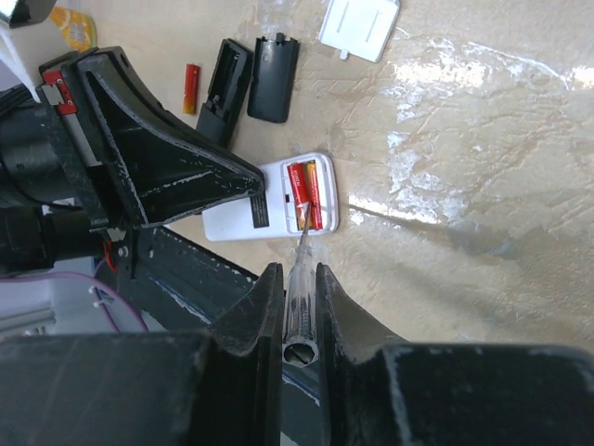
Between the spot at pixel (223,137) and the spot at pixel (284,205), the one closer to the camera is the spot at pixel (284,205).
The distance from the camera to the spot at pixel (125,229) is 22.0 cm.
The range from the camera to the spot at pixel (575,328) is 16.3 cm.
Comparing the spot at pixel (500,169) and the spot at pixel (374,146), the smaller distance from the camera belongs to the spot at pixel (500,169).
The spot at pixel (355,349) and the spot at pixel (284,205) are 18.9 cm apart.
The spot at pixel (355,349) sits 6.8 cm from the camera.
